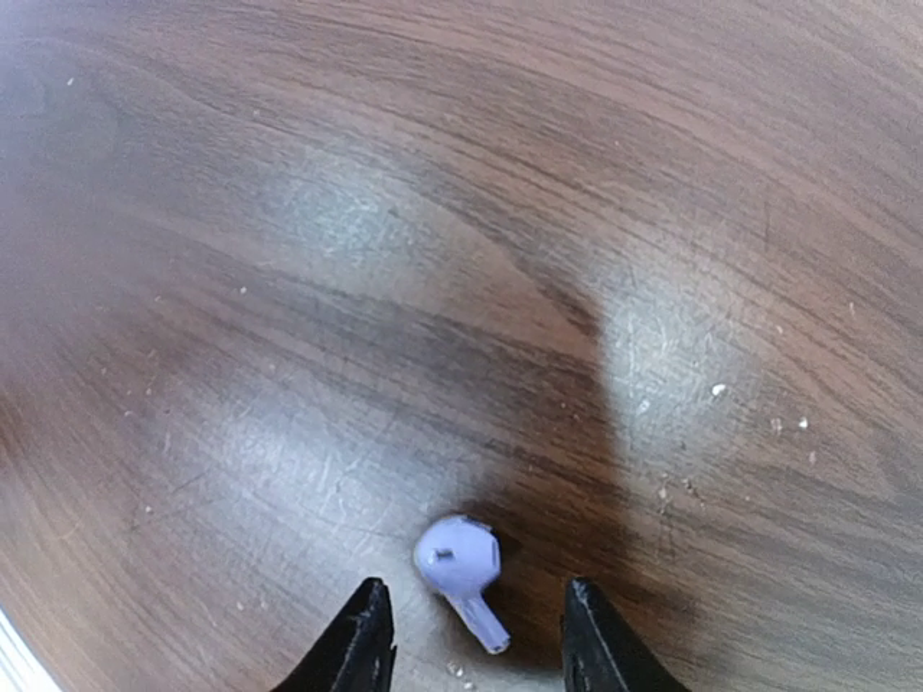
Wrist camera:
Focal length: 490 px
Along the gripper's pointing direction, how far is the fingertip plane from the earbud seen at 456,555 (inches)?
0.3

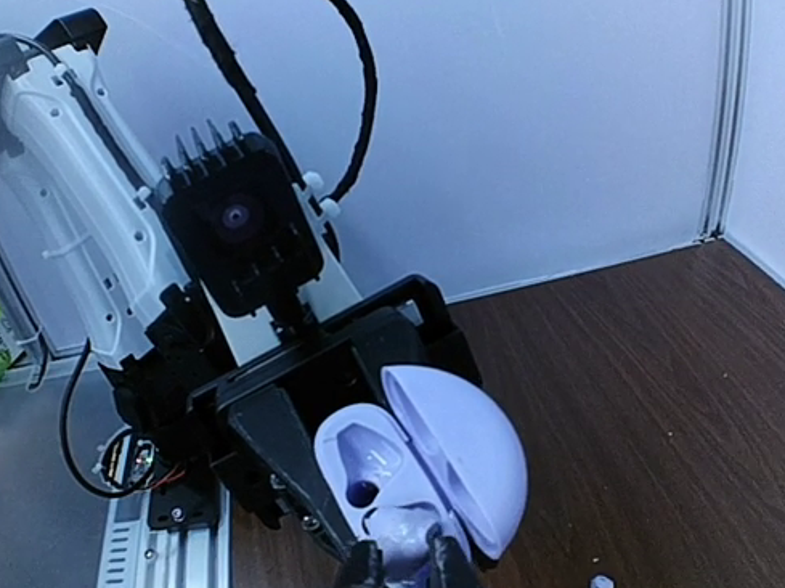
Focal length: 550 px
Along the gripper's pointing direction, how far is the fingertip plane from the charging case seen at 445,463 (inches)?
0.7

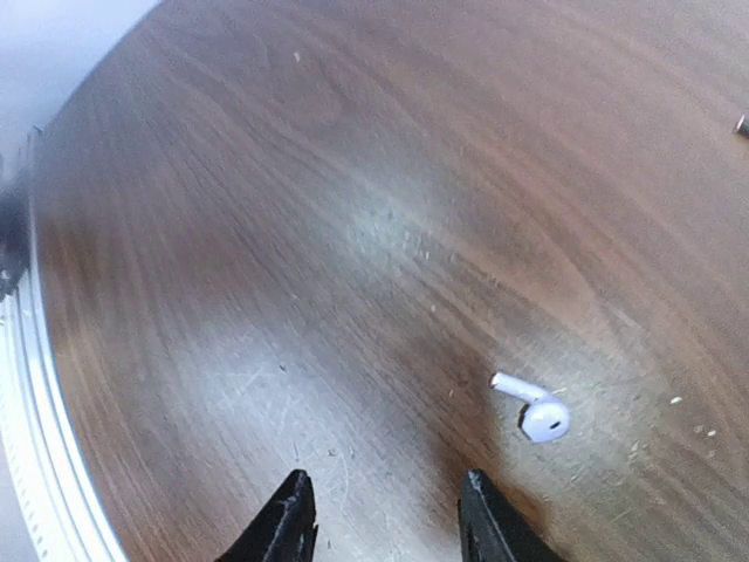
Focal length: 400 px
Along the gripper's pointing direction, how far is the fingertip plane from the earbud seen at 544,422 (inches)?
1.2

